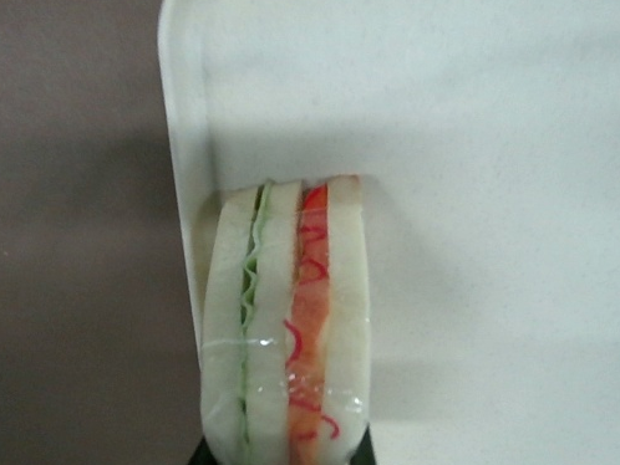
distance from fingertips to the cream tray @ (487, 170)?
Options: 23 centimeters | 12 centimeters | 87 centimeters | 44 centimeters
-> 12 centimeters
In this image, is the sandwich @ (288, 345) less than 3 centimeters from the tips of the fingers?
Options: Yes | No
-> No
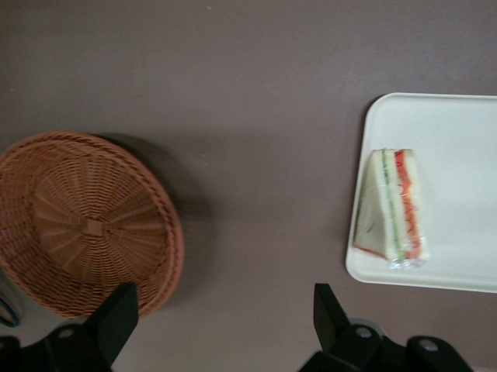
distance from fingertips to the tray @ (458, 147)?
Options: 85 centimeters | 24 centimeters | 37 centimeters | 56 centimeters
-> 37 centimeters
